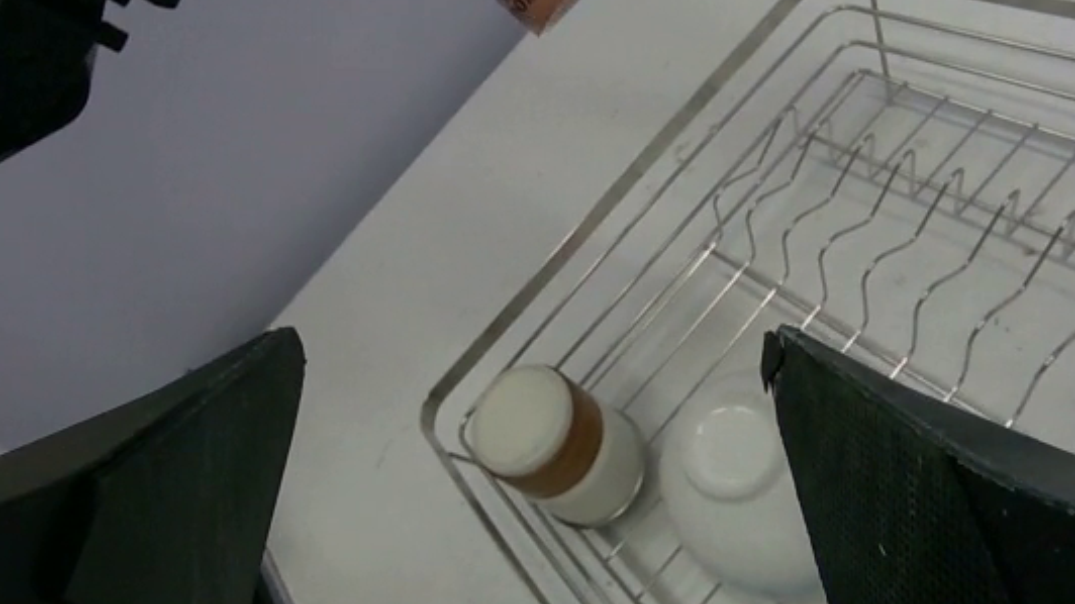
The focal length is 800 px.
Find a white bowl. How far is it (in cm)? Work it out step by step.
Position in the image: (726, 473)
Edges: (701, 390), (756, 593)
Size in the image = √((756 - 701)² + (593 - 390)²) = 210 px
Real size ≈ 9.9 cm
Depth = focal length × real size / size in the image = 800 × 9.9 / 210 = 37.7 cm
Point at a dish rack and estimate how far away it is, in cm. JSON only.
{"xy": [918, 170], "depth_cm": 51.8}
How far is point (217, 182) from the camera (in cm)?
78.9
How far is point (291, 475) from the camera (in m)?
0.678
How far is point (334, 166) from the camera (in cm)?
85.4
